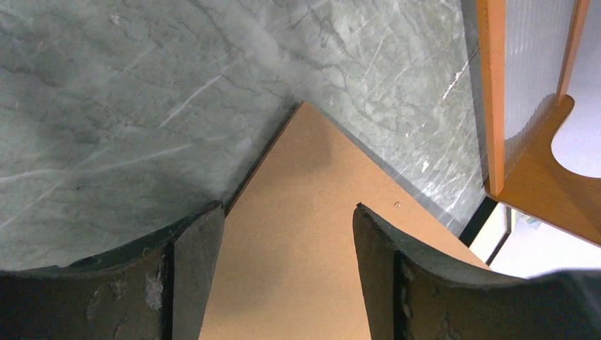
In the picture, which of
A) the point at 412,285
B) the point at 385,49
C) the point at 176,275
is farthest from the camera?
the point at 385,49

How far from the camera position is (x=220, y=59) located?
122 millimetres

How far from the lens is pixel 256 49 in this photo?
0.427 feet

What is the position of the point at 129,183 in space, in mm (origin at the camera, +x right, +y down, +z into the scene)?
(-67, 5, 120)

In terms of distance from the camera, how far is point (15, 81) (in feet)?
0.285

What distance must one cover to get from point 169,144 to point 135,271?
6.5 cm

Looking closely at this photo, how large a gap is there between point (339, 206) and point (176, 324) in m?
0.134

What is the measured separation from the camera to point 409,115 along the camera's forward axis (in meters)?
0.234

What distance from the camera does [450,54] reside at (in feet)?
0.771

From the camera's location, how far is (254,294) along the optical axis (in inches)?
7.55

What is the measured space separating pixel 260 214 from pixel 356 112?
0.086 metres

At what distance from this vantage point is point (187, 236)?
0.101 metres

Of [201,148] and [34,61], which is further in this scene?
[201,148]

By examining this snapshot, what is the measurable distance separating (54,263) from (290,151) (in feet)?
0.364

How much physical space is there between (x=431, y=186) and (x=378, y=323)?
0.834ft

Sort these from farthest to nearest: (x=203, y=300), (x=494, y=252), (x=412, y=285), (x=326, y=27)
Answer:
(x=494, y=252) > (x=326, y=27) > (x=203, y=300) > (x=412, y=285)

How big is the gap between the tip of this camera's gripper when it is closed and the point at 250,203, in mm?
24

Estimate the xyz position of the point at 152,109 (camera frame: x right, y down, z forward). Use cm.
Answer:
(-5.5, -2.3, 11.4)

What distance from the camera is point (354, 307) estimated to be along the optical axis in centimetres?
28.2

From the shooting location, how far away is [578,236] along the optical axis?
1.234 ft

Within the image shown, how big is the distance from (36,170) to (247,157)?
0.264 feet

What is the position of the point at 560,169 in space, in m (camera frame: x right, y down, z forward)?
(0.355, -0.003, 0.411)

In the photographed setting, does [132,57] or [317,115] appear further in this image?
[317,115]

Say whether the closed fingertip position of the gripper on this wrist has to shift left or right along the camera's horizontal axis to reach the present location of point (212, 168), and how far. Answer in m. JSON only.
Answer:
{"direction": "left", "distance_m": 0.034}

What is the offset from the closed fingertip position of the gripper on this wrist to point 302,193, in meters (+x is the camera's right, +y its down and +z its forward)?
(0.008, -0.005, 0.032)

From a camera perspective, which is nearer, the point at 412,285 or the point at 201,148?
the point at 412,285

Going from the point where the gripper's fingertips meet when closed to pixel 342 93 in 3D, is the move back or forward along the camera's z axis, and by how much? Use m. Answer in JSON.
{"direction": "forward", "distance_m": 0.027}
